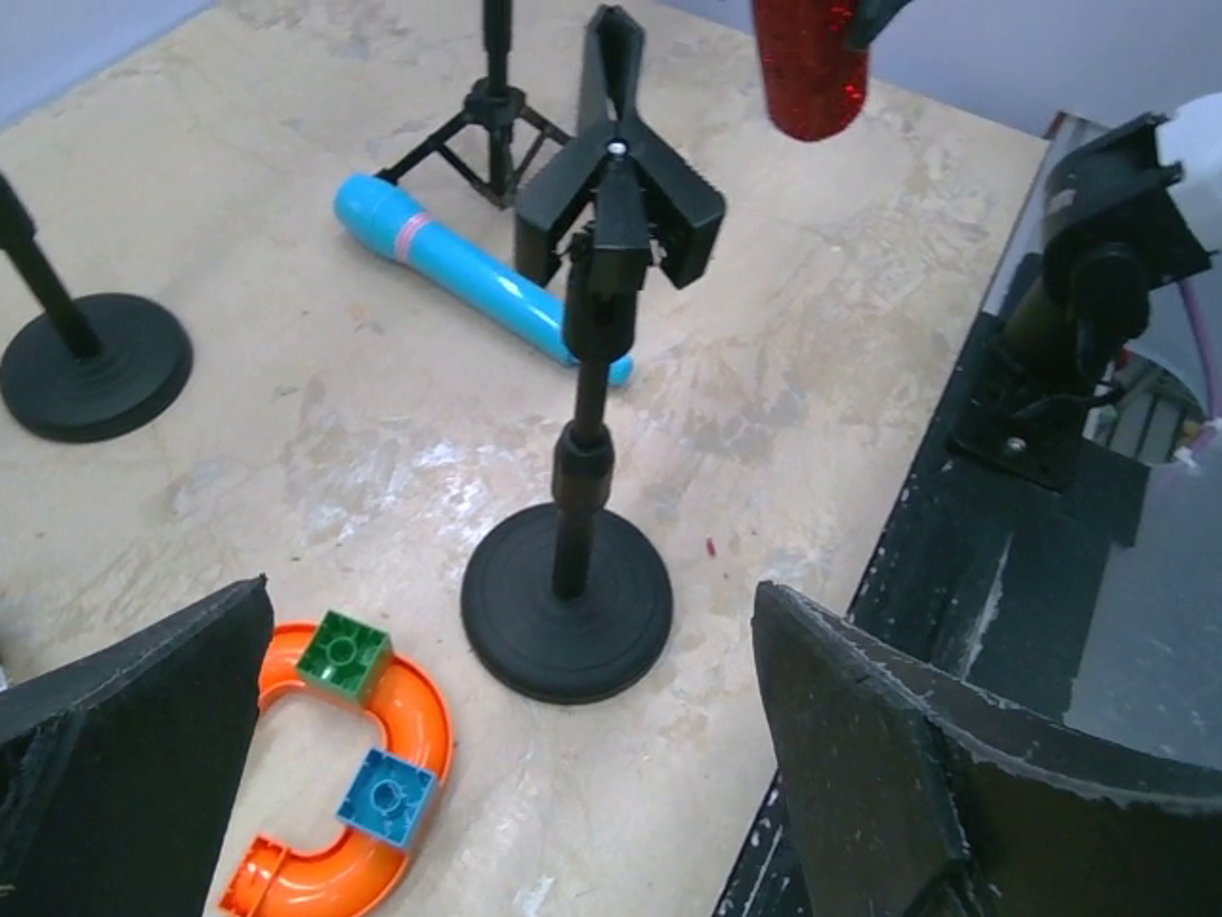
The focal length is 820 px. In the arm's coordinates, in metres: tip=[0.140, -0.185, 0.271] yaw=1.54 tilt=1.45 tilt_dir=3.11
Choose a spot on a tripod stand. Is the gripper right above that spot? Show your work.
Tripod stand: at (568, 583)
Going straight down, the gripper lands at: (519, 859)
Gap right in the picture ~ 0.020 m
Gap up in the picture ~ 0.118 m
Picture right, in the arm's axes = (cos(yaw), sin(yaw)) = (cos(1.54), sin(1.54)) = (0.031, 1.000)
Picture up, in the arm's axes = (-sin(yaw), cos(yaw)) = (-1.000, 0.031)
Move = gap right * picture right + gap up * picture up = 0.020 * (0.031, 1.000) + 0.118 * (-1.000, 0.031) = (-0.117, 0.024) m
Goal = tip + move = (0.140, -0.185) + (-0.117, 0.024) = (0.023, -0.161) m
Distance to move = sqrt((-0.117)**2 + 0.024**2) = 0.119 m
Lined up (within 0.02 m)? 0.119 >= 0.02, so no
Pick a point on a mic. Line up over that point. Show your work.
Mic: at (382, 214)
Going straight down, the gripper lands at: (519, 859)
Gap right in the picture ~ -0.100 m
Gap up in the picture ~ 0.379 m
Picture right, in the arm's axes = (cos(yaw), sin(yaw)) = (cos(1.54), sin(1.54)) = (0.031, 1.000)
Picture up, in the arm's axes = (-sin(yaw), cos(yaw)) = (-1.000, 0.031)
Move = gap right * picture right + gap up * picture up = -0.100 * (0.031, 1.000) + 0.379 * (-1.000, 0.031) = (-0.382, -0.088) m
Goal = tip + move = (0.140, -0.185) + (-0.382, -0.088) = (-0.242, -0.273) m
Distance to move = sqrt((-0.382)**2 + (-0.088)**2) = 0.392 m
Lined up to begin with (within 0.02 m)? 0.392 >= 0.02, so no
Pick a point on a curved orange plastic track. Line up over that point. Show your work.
Curved orange plastic track: at (281, 868)
Going straight down, the gripper lands at: (519, 859)
Gap right in the picture ~ -0.102 m
Gap up in the picture ~ -0.007 m
Picture right, in the arm's axes = (cos(yaw), sin(yaw)) = (cos(1.54), sin(1.54)) = (0.031, 1.000)
Picture up, in the arm's axes = (-sin(yaw), cos(yaw)) = (-1.000, 0.031)
Move = gap right * picture right + gap up * picture up = -0.102 * (0.031, 1.000) + (-0.007) * (-1.000, 0.031) = (0.004, -0.102) m
Goal = tip + move = (0.140, -0.185) + (0.004, -0.102) = (0.144, -0.287) m
Distance to move = sqrt(0.004**2 + (-0.102)**2) = 0.102 m
Lined up to begin with (within 0.02 m)? 0.102 >= 0.02, so no
